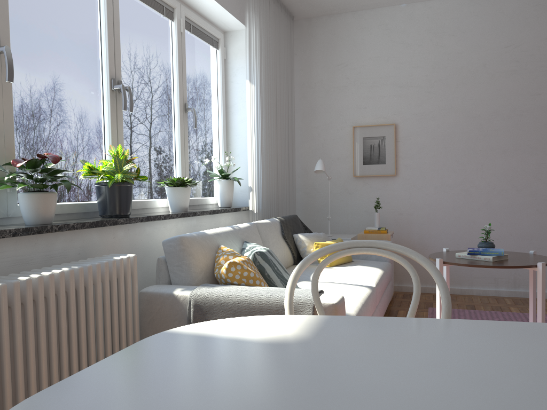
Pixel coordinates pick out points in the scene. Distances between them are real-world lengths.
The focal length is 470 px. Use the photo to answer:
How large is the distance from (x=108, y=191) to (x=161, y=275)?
50cm

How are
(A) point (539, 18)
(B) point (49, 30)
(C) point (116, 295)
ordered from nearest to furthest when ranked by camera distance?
1. (C) point (116, 295)
2. (B) point (49, 30)
3. (A) point (539, 18)

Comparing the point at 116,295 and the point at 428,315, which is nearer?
the point at 116,295

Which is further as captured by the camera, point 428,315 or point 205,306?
point 428,315

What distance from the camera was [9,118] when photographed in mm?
2036

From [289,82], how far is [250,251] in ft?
8.69

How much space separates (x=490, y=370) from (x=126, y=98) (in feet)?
8.65

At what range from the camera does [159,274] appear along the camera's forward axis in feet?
7.86

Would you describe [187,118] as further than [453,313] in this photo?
No

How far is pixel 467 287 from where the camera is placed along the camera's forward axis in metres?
4.68

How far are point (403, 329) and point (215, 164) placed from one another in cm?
321

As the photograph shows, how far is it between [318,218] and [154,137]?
8.01 feet

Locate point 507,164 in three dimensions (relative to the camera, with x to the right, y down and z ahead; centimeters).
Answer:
(223, -46, 451)

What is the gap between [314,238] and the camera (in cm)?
389

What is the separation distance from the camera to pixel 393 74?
482 cm

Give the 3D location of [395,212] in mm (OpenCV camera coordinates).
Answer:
(1256, -6, 4876)

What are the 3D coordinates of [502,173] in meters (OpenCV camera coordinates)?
(2.19, -0.38, 4.53)

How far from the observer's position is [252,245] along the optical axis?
282cm

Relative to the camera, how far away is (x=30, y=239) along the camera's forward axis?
6.13 ft

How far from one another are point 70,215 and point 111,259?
526mm

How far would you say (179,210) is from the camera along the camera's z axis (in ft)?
10.0

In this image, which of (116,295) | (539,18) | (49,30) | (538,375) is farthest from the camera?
(539,18)

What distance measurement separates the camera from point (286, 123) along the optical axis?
4757 millimetres
